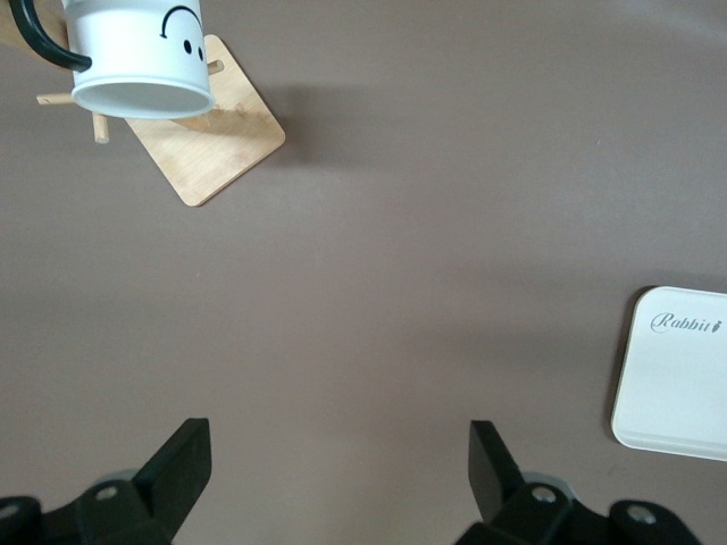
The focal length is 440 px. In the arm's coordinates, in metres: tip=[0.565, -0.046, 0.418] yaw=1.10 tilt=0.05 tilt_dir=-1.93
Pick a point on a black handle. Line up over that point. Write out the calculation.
Black handle: at (34, 34)
Going straight down, the gripper lands at: (376, 293)
Error right in the image ≈ -0.187 m
Error up in the image ≈ 0.199 m
Image right, in the arm's axes = (cos(yaw), sin(yaw)) = (cos(1.10), sin(1.10)) = (0.454, 0.891)
Image up, in the arm's axes = (-sin(yaw), cos(yaw)) = (-0.891, 0.454)
Move = error right × image right + error up × image up = -0.187 × (0.454, 0.891) + 0.199 × (-0.891, 0.454) = (-0.262, -0.076) m
Target = tip + move = (0.565, -0.046) + (-0.262, -0.076) = (0.303, -0.122) m
Length of the move = √((-0.262)² + (-0.076)²) = 0.273 m
Lined up to begin with (within 0.02 m)? 0.273 ≥ 0.02, so no
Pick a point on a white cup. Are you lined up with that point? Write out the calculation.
White cup: at (138, 61)
Going straight down, the gripper lands at: (376, 293)
Error right in the image ≈ -0.141 m
Error up in the image ≈ 0.193 m
Image right, in the arm's axes = (cos(yaw), sin(yaw)) = (cos(1.10), sin(1.10)) = (0.454, 0.891)
Image up, in the arm's axes = (-sin(yaw), cos(yaw)) = (-0.891, 0.454)
Move = error right × image right + error up × image up = -0.141 × (0.454, 0.891) + 0.193 × (-0.891, 0.454) = (-0.236, -0.038) m
Target = tip + move = (0.565, -0.046) + (-0.236, -0.038) = (0.329, -0.084) m
Length of the move = √((-0.236)² + (-0.038)²) = 0.239 m
Lined up (within 0.02 m)? 0.239 ≥ 0.02, so no
